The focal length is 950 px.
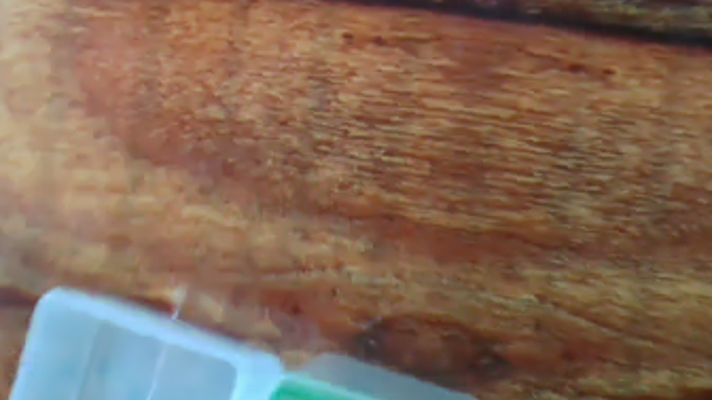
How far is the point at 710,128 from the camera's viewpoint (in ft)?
1.407

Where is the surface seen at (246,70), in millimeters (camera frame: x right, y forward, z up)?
(-50, 441, 59)

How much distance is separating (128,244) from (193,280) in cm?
3.5

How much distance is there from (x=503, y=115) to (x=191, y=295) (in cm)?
16.4

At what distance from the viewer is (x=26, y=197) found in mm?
444

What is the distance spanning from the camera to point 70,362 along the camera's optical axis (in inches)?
17.26

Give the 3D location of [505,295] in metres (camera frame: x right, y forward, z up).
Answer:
(0.067, 0.430, -0.043)

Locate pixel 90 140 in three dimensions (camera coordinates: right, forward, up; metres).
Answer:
(-0.123, 0.444, 0.027)

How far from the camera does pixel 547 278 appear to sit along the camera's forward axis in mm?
429

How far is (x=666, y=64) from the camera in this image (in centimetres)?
43.2

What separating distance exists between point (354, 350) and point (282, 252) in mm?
55

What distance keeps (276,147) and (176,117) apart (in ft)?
0.158

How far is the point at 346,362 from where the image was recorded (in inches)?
16.85

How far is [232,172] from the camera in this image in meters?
0.439

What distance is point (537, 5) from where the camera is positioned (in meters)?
0.436

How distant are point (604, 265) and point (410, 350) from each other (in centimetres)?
9.5

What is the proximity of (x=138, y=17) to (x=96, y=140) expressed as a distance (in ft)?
0.197

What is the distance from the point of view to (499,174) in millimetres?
433
